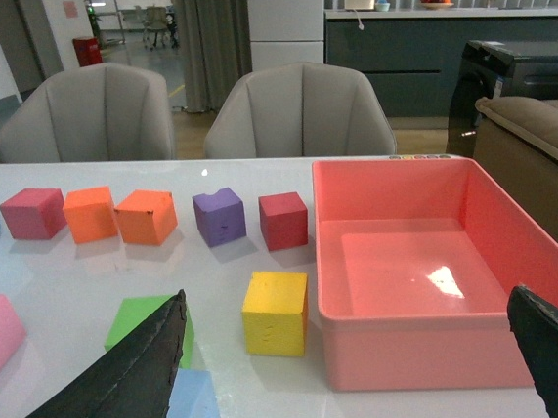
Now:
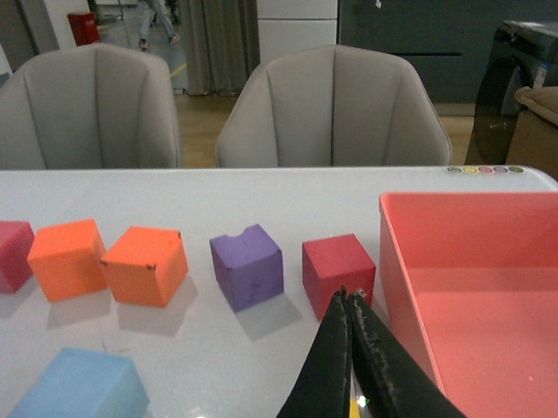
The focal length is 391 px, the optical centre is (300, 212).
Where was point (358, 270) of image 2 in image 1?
[294, 211]
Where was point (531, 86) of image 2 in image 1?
[489, 97]
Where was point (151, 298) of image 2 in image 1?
[150, 238]
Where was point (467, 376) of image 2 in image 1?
[367, 279]
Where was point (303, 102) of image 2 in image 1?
[277, 108]
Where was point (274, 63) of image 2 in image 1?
[252, 77]
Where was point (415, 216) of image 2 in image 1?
[341, 178]
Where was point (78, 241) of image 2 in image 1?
[97, 198]
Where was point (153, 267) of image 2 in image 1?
[151, 212]
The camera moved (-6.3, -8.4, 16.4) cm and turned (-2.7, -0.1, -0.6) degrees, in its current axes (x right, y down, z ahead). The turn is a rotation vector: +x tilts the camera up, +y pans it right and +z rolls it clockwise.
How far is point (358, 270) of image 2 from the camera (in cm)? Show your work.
Match in image 1: (294, 211)
Lens distortion: small
With the camera's turn undone = (294, 211) rotated by (2.7, 0.1, 0.6) degrees = (295, 192)
Parallax in y = 192 − 270 = -78 px
Pixels from centre = 192 − 212 = -20 px
Depth = (focal length × move down − pixels from centre × move ahead) / parallax = (391 × (-8.4) − (-20) × 16.4) / (-78) = (-3284.4 − (-328)) / (-78) = -2956.4 / (-78) = 37.9 cm
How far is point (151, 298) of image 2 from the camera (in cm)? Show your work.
Match in image 1: (150, 238)
Lens distortion: small
With the camera's turn undone = (150, 238) rotated by (2.7, 0.1, 0.6) degrees = (151, 218)
Parallax in y = 218 − 298 = -80 px
Pixels from centre = 218 − 212 = 6 px
Depth = (focal length × move down − pixels from centre × move ahead) / parallax = (391 × (-8.4) − 6 × 16.4) / (-80) = (-3284.4 − 98.4) / (-80) = -3382.8 / (-80) = 42.3 cm
